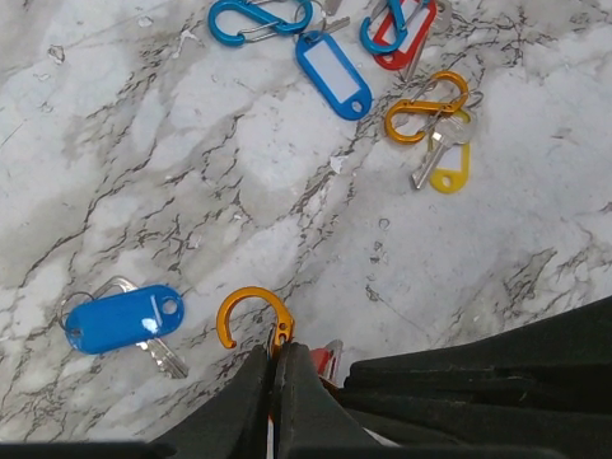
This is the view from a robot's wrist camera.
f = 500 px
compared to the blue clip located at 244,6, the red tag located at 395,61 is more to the right in this shot.
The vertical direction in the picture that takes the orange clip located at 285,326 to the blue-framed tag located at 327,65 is up.
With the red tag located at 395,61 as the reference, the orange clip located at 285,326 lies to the left in the picture.
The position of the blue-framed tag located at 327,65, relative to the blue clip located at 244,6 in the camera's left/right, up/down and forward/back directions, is 39 millimeters to the right, 23 millimeters down and 11 millimeters forward.
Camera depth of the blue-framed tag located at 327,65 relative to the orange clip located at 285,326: farther.
